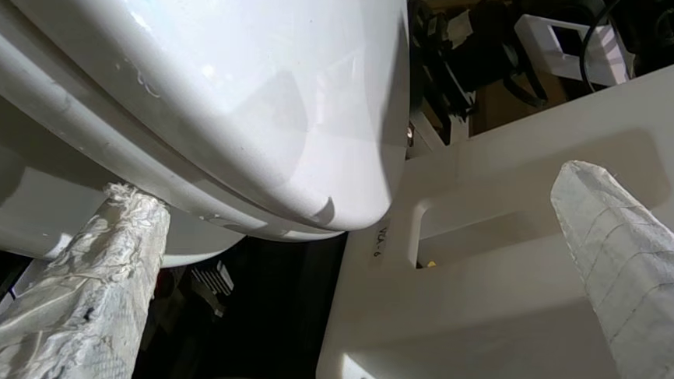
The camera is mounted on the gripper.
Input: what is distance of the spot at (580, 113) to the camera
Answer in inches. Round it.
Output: 12 inches
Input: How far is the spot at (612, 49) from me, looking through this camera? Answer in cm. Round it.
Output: 55 centimeters
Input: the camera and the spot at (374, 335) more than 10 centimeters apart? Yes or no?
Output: yes
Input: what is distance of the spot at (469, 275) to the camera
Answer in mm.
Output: 284 millimeters
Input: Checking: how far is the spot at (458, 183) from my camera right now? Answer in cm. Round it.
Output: 34 centimeters
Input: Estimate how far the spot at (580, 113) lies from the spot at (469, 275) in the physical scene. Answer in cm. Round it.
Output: 12 centimeters
